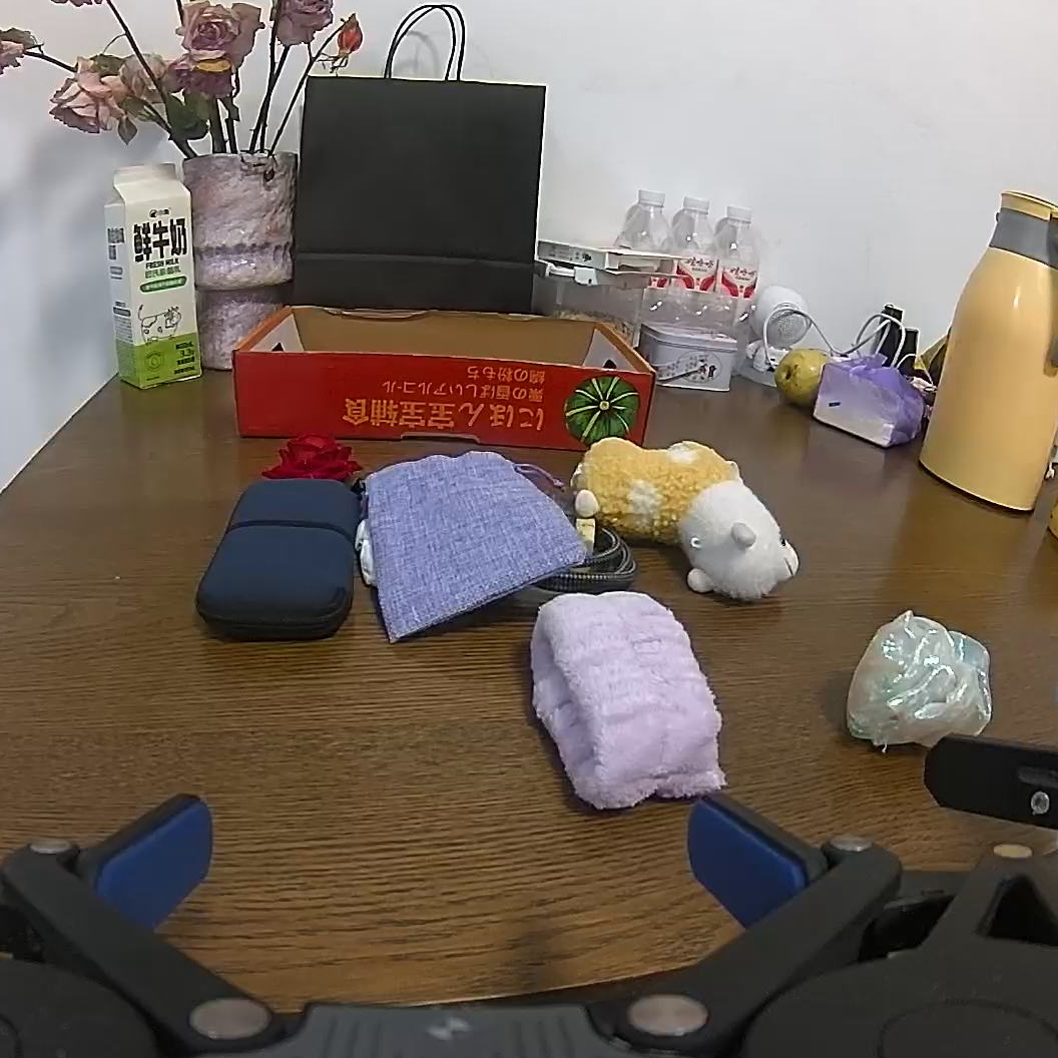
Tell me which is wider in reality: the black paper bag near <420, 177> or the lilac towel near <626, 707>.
The black paper bag.
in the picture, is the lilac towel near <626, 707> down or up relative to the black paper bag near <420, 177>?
Down.
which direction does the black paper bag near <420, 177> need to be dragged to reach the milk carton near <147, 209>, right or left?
Left.
